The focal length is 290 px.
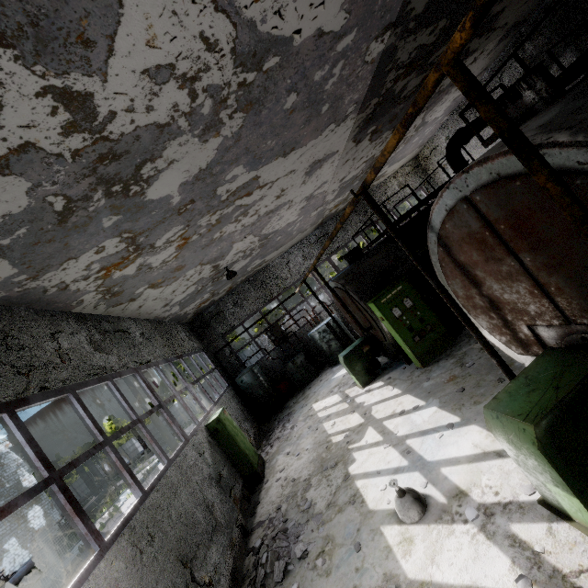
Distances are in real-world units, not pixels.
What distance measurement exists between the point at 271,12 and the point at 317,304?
14.4m

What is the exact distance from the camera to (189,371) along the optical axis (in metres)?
11.9

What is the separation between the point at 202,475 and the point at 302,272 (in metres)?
12.5

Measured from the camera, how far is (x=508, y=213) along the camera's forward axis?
322cm

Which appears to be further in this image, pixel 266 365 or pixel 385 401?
pixel 266 365

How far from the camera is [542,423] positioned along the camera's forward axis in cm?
287

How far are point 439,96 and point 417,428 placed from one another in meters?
12.4

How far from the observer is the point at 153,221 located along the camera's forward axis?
6.14 meters

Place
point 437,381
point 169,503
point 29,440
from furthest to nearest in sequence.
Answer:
point 437,381
point 169,503
point 29,440

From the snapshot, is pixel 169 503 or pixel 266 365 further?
pixel 266 365

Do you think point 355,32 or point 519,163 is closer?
point 519,163

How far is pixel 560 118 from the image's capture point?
2.78 m

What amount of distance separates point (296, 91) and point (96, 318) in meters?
7.40

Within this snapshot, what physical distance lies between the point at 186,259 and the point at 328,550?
7776 millimetres

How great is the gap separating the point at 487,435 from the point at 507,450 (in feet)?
5.67

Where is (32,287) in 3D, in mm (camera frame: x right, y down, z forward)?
(-4775, -126, 5371)

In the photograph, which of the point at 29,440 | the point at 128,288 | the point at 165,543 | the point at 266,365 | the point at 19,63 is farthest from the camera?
the point at 266,365

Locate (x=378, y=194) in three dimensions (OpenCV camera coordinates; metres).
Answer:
(5.44, -6.45, 19.02)

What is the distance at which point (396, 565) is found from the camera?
13.3ft

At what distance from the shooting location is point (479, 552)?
3521 millimetres

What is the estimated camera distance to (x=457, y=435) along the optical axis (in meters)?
5.42

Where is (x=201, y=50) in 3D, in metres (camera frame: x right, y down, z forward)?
(-1.15, -3.03, 3.67)

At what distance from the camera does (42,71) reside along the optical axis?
2.80 meters
